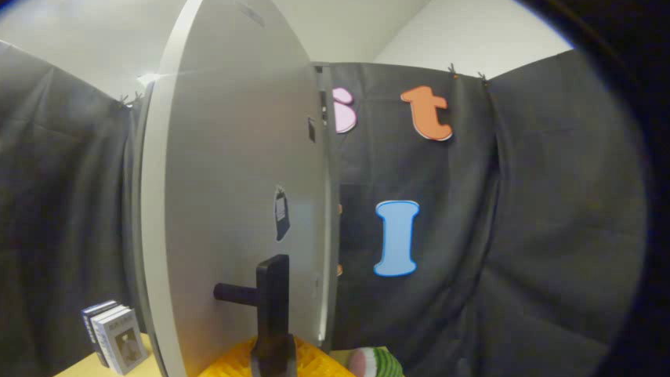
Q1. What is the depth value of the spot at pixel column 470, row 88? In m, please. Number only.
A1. 0.896

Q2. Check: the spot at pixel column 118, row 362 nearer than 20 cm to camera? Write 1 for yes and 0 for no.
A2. 0

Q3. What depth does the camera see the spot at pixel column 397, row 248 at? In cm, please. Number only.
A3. 85.3

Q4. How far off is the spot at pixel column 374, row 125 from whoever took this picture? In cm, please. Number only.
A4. 90.5

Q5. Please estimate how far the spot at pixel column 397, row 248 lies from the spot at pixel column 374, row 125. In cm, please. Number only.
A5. 50.2

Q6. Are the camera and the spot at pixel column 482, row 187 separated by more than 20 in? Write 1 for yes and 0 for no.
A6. 1

